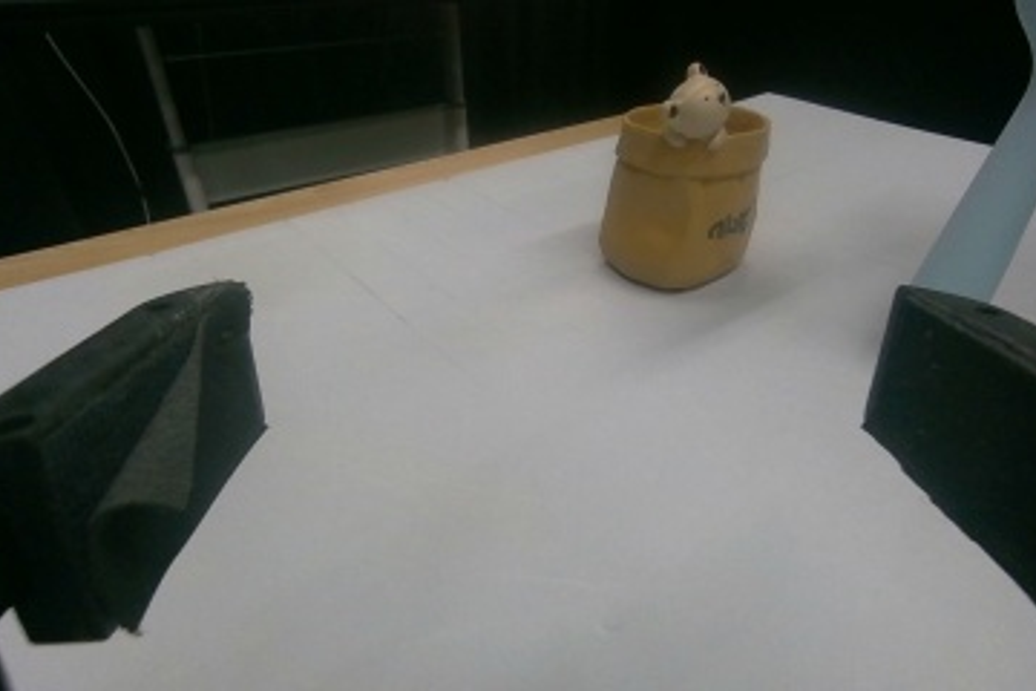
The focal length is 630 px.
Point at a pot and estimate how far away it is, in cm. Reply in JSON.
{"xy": [686, 202], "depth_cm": 29.7}
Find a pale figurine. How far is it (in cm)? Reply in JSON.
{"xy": [697, 107], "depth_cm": 26.7}
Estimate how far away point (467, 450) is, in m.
0.23
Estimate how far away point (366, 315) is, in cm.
30.5
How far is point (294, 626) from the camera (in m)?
0.17
